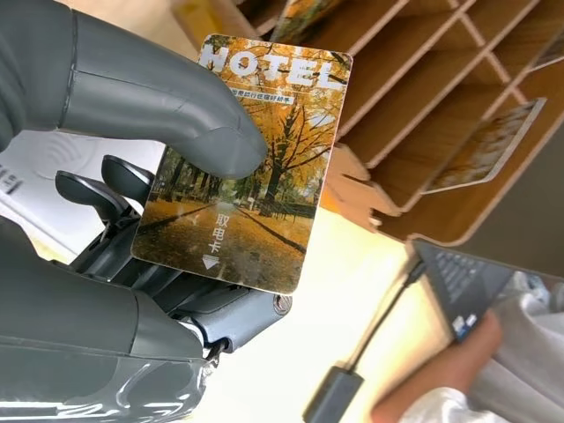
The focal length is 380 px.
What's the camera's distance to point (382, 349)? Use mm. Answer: approximately 472 millimetres
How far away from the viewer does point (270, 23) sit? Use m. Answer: approximately 0.177 metres
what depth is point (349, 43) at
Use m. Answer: approximately 0.194 metres
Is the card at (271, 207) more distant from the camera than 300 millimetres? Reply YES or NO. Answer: NO
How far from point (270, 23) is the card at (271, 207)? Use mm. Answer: approximately 102 millimetres
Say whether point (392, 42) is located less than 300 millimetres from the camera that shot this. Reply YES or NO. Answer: YES
